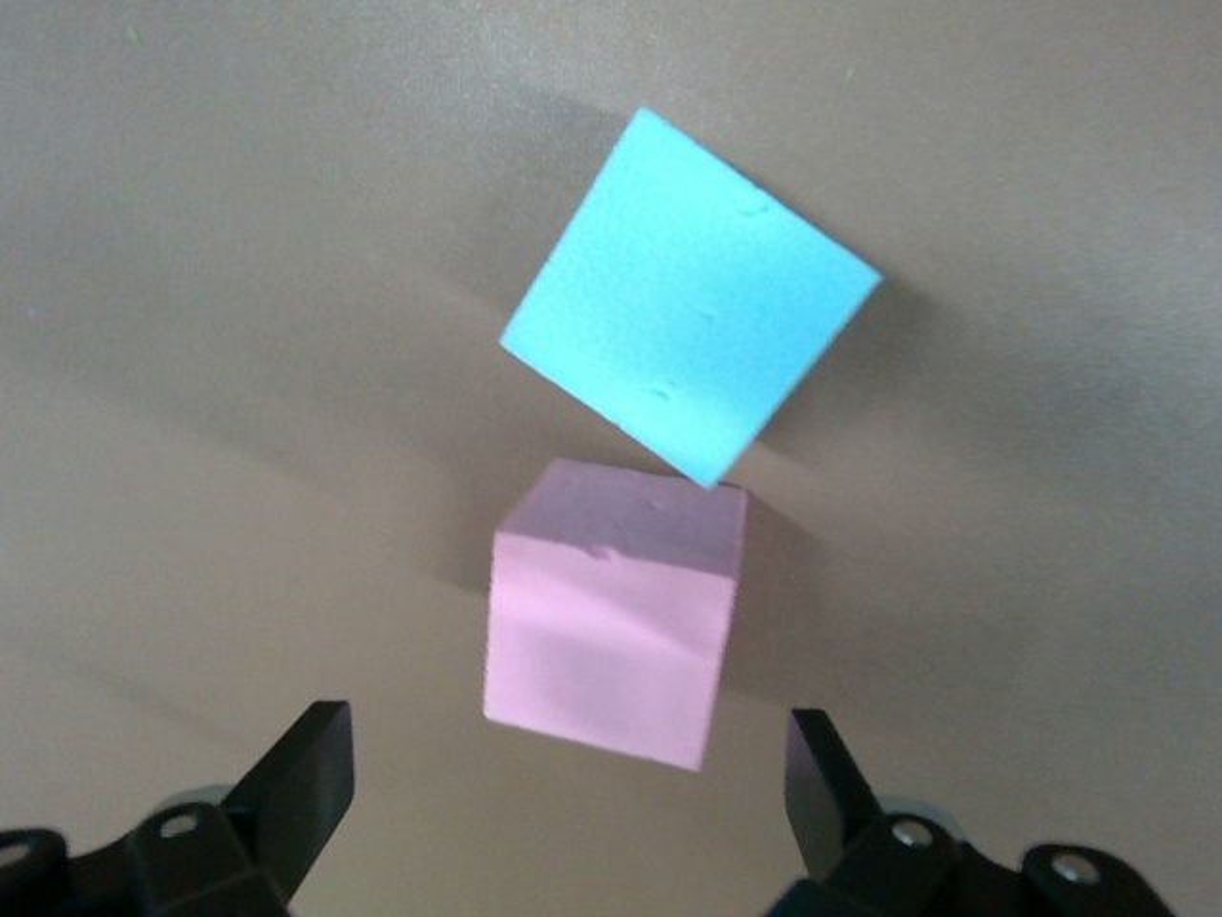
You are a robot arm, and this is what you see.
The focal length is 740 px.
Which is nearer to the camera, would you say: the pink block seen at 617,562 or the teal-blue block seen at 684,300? the teal-blue block
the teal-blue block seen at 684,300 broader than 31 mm yes
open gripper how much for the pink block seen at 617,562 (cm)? 6.2 cm
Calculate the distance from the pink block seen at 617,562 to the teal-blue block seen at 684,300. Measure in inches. 2.6 in
